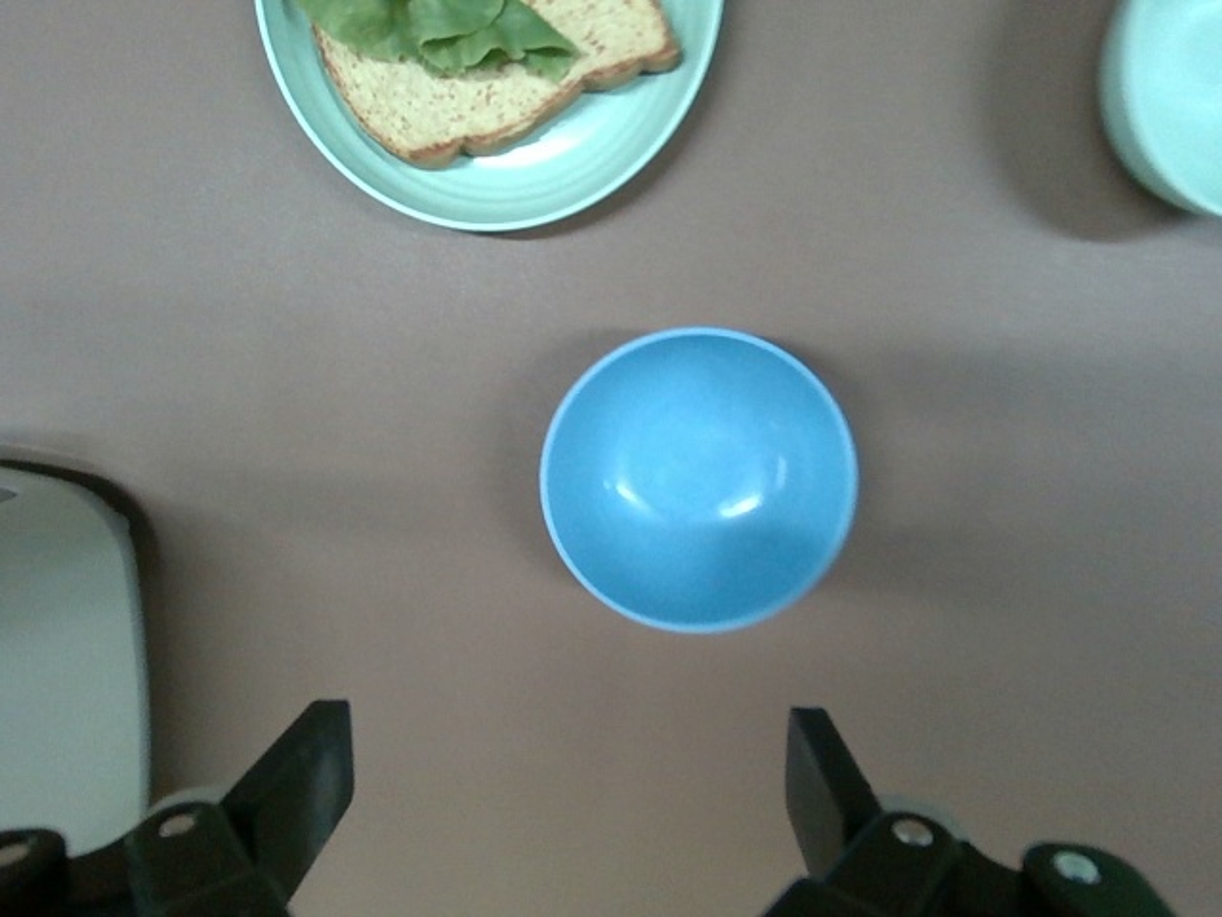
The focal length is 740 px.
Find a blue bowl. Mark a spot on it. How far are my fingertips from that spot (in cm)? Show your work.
Where the fingertips would meet: at (570, 746), depth ~ 16.4 cm
Blue bowl: at (697, 472), depth ~ 36.1 cm
Forward = object depth - fingertip depth = 36.1 - 16.4 = 19.7 cm
Right of the fingertips ~ 5.0 cm
Down from the fingertips ~ -5.9 cm
Distance = sqrt(forward**2 + right**2 + down**2) = sqrt(19.7**2 + 5.0**2 + (-5.9)**2) = 21.2 cm
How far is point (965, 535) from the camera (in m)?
0.369
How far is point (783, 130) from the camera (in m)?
0.334
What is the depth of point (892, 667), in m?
0.387
